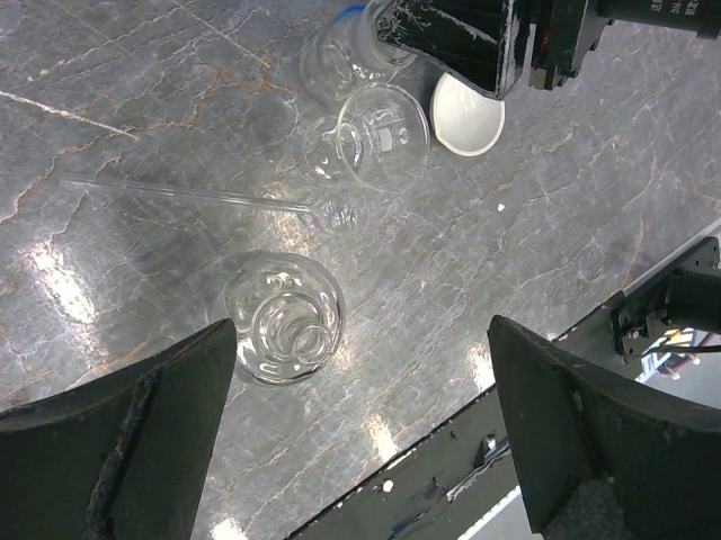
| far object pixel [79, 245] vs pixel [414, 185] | Pixel [414, 185] |
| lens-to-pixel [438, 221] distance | 0.347 meters |
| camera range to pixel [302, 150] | 0.288 meters |
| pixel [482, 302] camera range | 0.381 meters |
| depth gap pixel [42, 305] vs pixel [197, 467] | 0.119 meters |
